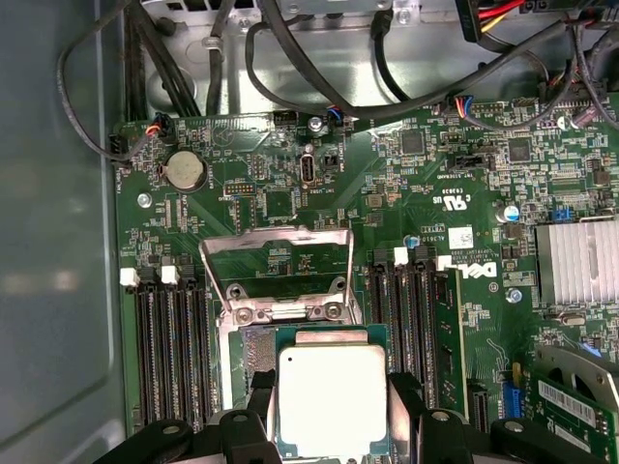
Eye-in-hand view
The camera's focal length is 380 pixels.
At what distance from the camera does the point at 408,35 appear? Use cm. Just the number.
22.3

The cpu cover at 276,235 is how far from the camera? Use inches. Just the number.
7.7

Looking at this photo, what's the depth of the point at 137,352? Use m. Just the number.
0.200

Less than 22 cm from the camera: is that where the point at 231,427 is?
Yep

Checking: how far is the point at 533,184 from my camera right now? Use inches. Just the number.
8.1

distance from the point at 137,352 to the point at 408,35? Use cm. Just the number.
23.4

